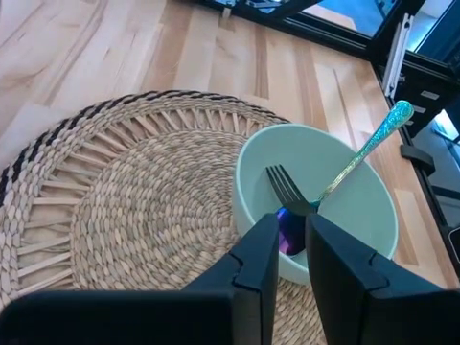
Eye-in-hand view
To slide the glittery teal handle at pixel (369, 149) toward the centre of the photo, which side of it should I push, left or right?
right
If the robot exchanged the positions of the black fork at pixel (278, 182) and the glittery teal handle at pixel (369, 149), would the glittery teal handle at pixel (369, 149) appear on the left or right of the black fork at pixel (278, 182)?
left
